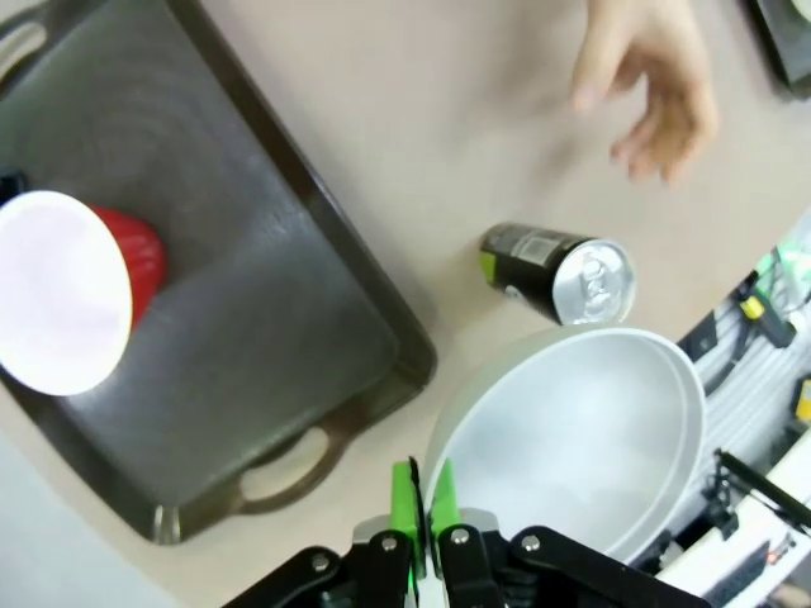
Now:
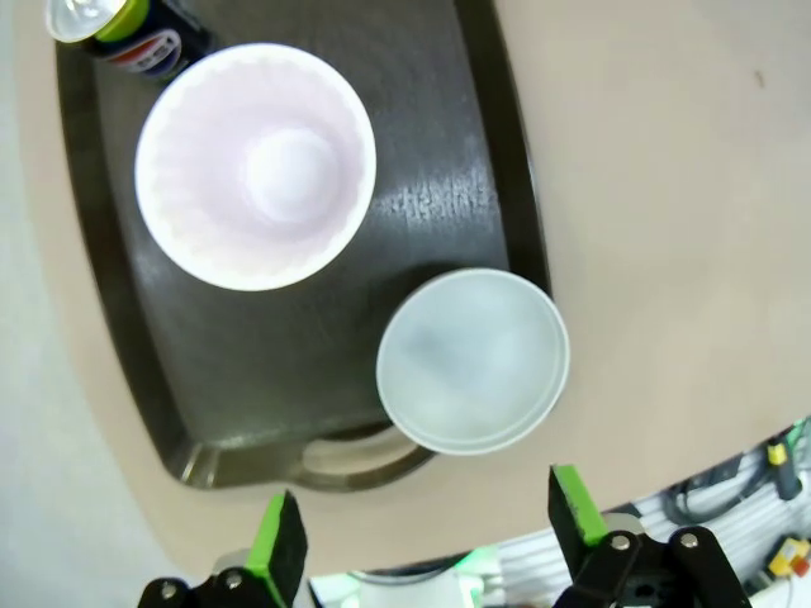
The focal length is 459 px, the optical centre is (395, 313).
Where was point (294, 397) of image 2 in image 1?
[209, 442]
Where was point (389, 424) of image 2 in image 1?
[302, 433]
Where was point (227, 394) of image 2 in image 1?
[157, 459]
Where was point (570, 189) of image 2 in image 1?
[376, 158]
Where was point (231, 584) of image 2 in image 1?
on the gripper
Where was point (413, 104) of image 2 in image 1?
[192, 154]
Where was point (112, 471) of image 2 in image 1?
[107, 554]
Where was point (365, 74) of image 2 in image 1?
[142, 148]
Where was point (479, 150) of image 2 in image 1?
[265, 164]
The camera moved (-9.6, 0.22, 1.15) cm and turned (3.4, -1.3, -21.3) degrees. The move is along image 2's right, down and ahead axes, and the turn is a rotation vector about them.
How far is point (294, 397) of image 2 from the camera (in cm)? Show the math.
Match in image 1: (209, 442)
Lens distortion: too large to triangulate
Depth ≈ 31.5 cm
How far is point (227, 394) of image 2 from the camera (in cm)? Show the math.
Match in image 1: (157, 459)
Lens distortion: too large to triangulate
Depth ≈ 30.8 cm
